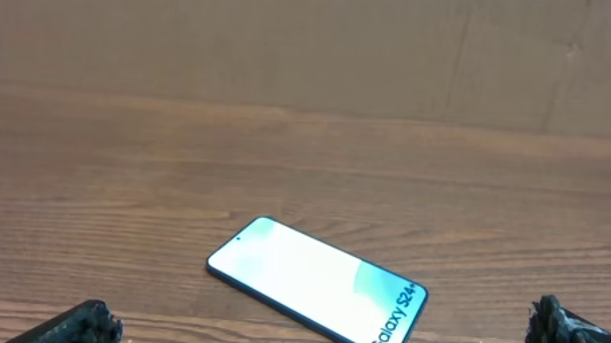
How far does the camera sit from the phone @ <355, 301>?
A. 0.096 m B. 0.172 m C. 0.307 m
C

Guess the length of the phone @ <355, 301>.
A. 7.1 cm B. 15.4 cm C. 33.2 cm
B

